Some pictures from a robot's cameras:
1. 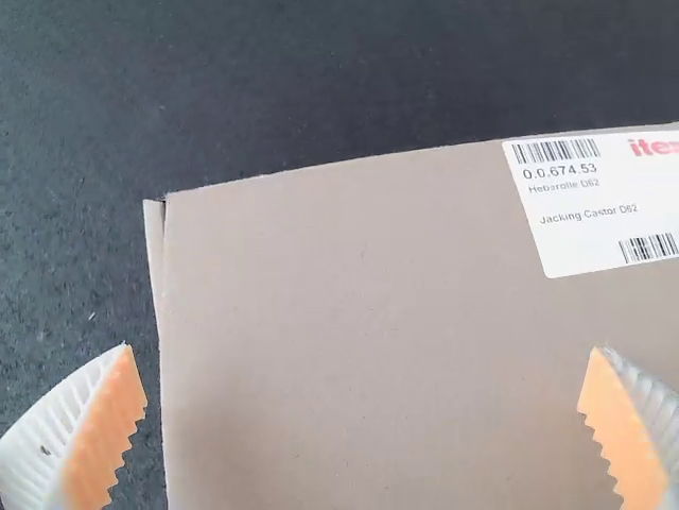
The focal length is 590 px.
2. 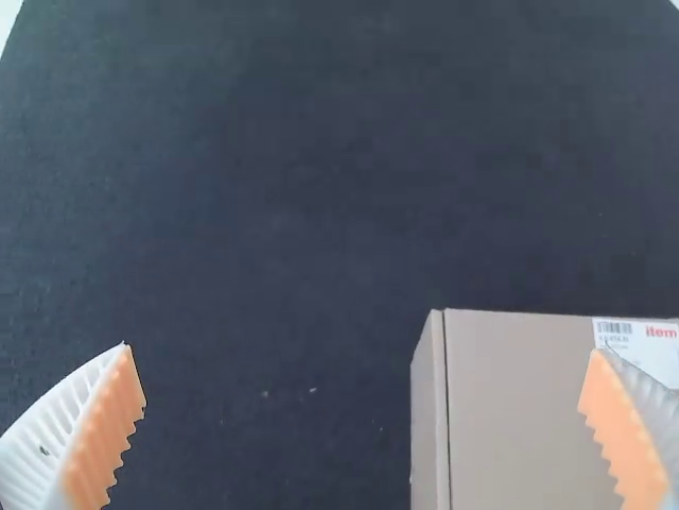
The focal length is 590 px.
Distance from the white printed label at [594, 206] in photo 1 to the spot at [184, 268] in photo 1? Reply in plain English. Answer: Straight line: 4.4 in.
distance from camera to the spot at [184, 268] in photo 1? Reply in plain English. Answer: Around 5.8 in.
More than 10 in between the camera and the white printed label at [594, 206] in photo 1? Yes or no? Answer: no
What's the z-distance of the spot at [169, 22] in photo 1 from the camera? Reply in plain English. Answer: I'd estimate 10.0 in.
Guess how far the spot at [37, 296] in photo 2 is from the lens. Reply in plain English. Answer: Looks like 15.6 in.
